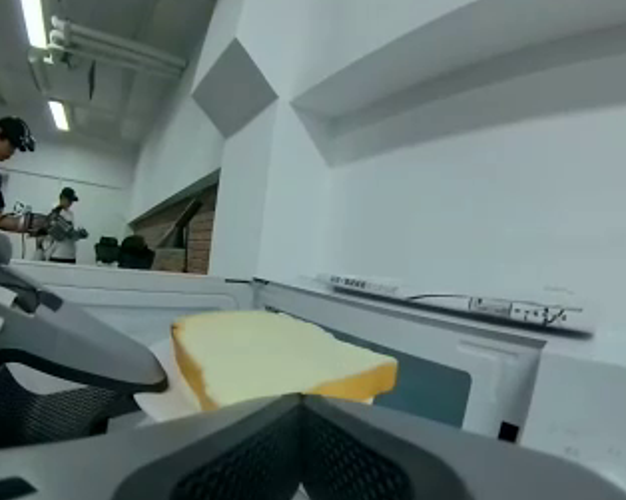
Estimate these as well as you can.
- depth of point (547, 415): 0.12 m
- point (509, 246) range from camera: 0.47 m
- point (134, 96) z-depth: 3.64 m
